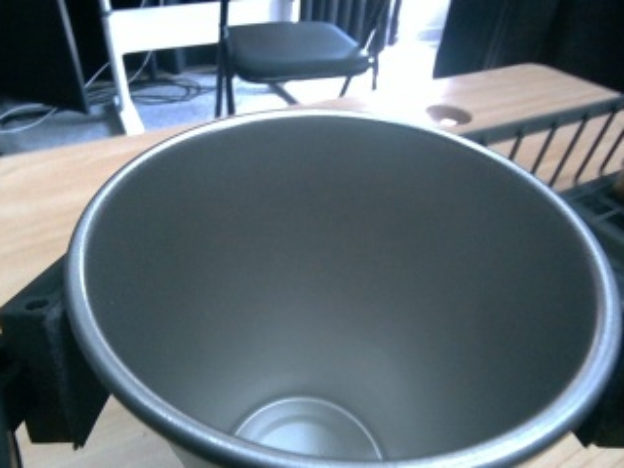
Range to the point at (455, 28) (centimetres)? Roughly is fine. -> I'd estimate 139 cm.
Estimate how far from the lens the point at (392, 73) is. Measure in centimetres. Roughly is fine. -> About 216 cm from the camera.
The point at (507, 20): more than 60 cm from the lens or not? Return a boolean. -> true
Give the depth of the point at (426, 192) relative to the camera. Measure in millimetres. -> It's 96 mm away.
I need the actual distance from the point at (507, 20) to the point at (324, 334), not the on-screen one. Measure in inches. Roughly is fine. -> About 60 in.
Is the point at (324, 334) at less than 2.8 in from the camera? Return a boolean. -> false
